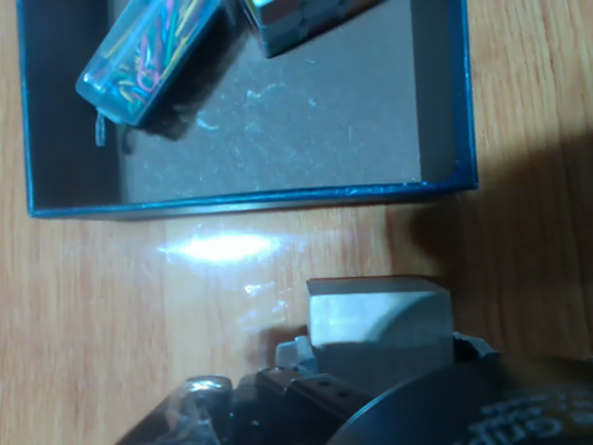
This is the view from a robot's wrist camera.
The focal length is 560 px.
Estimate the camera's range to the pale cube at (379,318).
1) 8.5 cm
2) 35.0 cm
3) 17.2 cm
3)
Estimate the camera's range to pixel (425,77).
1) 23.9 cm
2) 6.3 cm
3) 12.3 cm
1)
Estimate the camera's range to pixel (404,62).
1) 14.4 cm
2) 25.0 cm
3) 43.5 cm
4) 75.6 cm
2)
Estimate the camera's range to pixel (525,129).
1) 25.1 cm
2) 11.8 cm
1)
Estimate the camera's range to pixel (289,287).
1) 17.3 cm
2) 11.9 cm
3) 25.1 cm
3)
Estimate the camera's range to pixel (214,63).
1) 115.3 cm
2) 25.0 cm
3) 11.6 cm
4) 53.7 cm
2)
